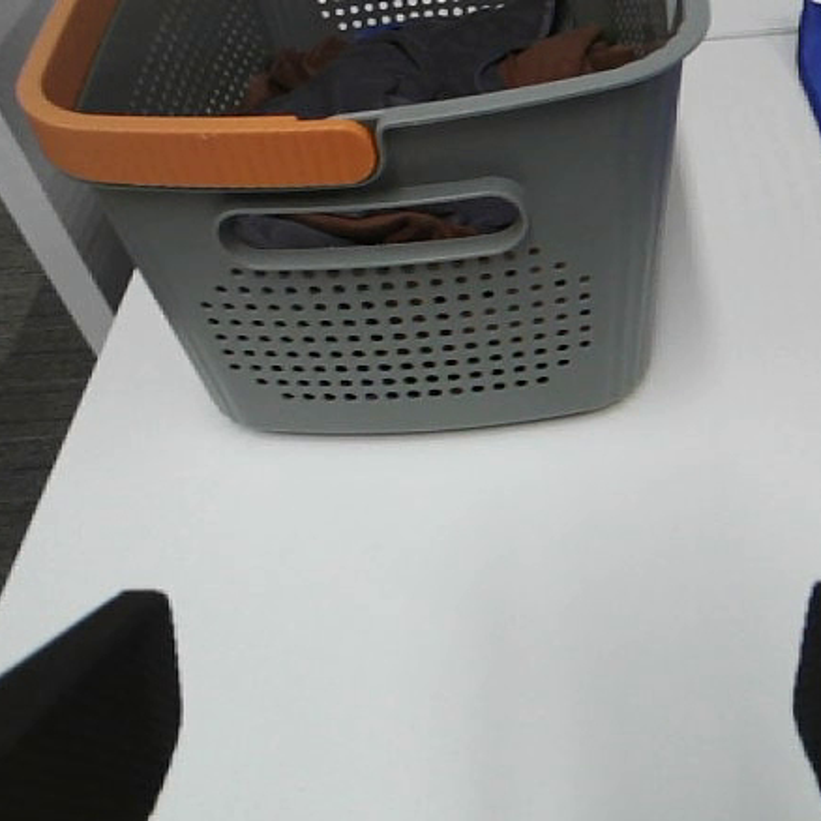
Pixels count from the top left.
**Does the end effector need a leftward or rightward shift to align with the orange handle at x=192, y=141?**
left

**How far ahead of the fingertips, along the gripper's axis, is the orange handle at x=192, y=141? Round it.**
23 cm

